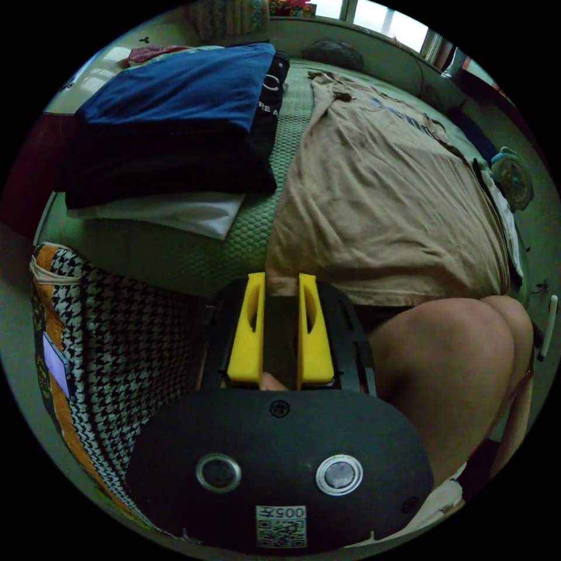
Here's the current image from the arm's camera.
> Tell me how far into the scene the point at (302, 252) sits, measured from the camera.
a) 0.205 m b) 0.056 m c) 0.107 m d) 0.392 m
a
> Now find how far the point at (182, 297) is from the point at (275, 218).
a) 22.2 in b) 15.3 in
a
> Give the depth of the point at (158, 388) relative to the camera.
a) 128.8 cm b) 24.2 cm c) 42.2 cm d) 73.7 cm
c
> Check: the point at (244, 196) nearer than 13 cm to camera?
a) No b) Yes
a
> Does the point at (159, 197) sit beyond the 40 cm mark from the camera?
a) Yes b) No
b
